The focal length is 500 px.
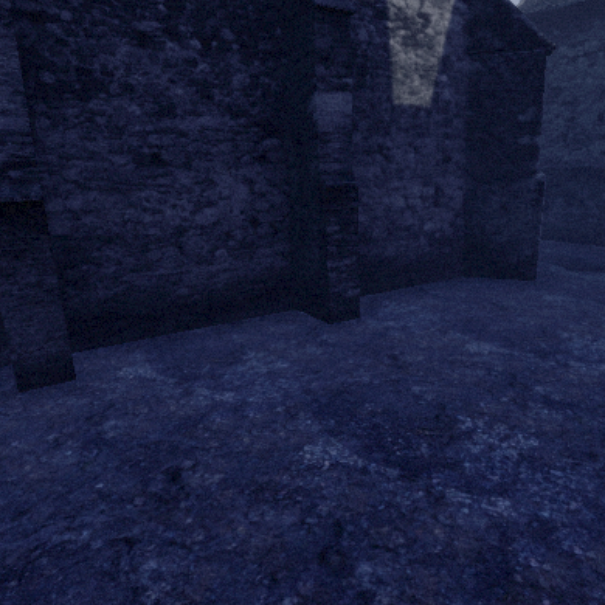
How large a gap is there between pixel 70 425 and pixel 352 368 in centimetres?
320

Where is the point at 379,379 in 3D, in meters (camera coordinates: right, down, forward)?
(0.98, 0.95, 6.04)

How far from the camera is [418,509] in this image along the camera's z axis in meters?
3.69

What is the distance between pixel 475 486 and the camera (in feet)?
12.7

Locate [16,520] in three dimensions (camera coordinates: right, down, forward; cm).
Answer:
(-211, 165, 408)

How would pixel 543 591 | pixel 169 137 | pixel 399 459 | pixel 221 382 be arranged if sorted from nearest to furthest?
pixel 543 591
pixel 399 459
pixel 221 382
pixel 169 137

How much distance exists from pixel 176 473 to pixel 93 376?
2.85 m

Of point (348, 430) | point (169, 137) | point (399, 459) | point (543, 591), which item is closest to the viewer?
point (543, 591)

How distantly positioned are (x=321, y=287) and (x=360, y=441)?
3966 millimetres

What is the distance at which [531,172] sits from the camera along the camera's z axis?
10.0 m

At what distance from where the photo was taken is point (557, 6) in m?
13.8

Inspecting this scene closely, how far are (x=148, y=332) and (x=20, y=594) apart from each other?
5.03 metres

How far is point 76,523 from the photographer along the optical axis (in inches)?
156

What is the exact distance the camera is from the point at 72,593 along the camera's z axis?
10.9 ft

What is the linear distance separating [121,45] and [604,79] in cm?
1323

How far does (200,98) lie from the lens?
7802mm

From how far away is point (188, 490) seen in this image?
4.22 m

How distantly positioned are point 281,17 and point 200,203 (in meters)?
3.24

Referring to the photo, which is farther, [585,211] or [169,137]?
[585,211]

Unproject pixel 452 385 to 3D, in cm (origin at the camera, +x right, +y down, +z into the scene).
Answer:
(180, 99, 571)

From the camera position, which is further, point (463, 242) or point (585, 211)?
point (585, 211)

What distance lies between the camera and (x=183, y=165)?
7891 mm

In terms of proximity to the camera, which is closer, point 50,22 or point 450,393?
point 450,393
